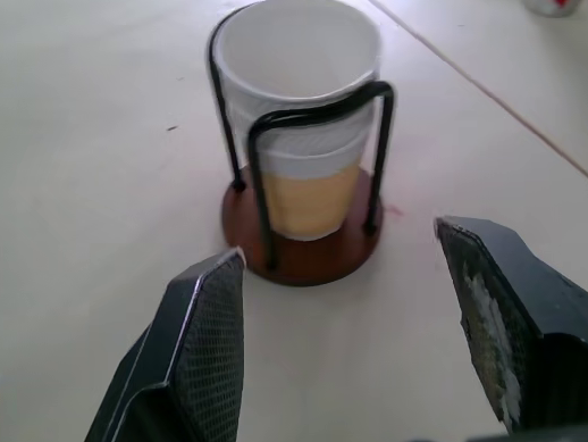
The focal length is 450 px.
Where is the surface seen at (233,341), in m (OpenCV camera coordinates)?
(-0.012, 0.024, 0.090)

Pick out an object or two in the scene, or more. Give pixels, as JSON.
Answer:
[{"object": "cups", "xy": [299, 72]}, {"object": "black wires", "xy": [322, 114]}]

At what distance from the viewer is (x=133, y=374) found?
6.4cm

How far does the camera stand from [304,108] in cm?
17.2

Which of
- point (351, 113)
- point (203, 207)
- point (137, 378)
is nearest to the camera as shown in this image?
point (137, 378)

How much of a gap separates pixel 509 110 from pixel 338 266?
219mm

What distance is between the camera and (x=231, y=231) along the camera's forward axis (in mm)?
278

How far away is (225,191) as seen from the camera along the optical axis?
301 millimetres

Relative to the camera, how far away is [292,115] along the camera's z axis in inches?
6.78

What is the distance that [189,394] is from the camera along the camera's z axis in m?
0.066

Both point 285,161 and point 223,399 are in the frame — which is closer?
point 223,399

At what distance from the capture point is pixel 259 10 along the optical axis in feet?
0.656

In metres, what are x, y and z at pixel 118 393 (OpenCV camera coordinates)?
(-0.025, 0.024, 0.062)

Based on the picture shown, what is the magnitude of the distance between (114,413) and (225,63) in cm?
16.1

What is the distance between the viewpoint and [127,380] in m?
0.064

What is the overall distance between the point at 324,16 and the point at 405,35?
9.66 inches

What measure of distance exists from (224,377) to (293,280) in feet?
0.581

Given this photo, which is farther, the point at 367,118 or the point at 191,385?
the point at 367,118
